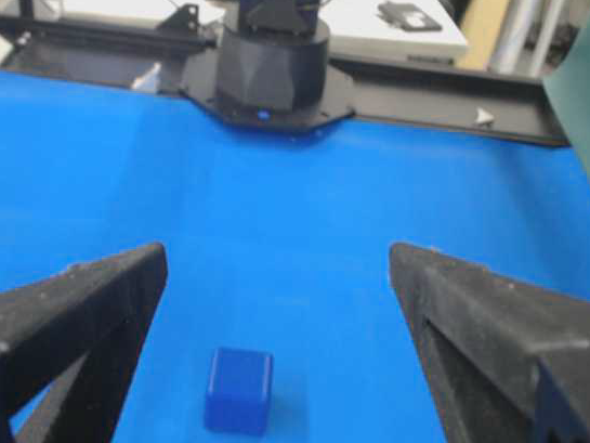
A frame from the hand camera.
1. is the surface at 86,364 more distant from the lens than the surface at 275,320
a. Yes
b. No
b.
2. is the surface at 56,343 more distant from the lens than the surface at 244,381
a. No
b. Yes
a.
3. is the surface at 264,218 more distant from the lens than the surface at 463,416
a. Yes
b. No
a.
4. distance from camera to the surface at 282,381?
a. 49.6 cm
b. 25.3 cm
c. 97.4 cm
a.
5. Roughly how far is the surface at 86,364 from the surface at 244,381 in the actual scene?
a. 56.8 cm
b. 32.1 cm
b.
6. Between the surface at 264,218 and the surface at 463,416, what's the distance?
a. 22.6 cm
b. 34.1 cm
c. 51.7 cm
c.
